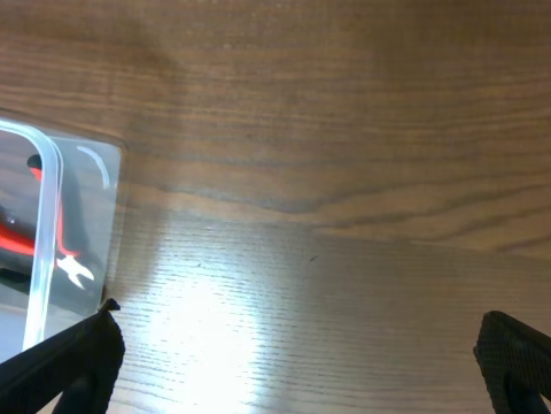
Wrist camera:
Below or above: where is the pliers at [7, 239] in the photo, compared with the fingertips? In the photo, the pliers at [7, 239] is above the fingertips.
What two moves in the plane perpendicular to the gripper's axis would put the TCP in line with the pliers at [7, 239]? It's 23.5 cm to the left and 7.8 cm down.
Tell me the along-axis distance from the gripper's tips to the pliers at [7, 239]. 18.7 cm from the fingertips.
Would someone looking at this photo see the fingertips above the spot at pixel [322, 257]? No.
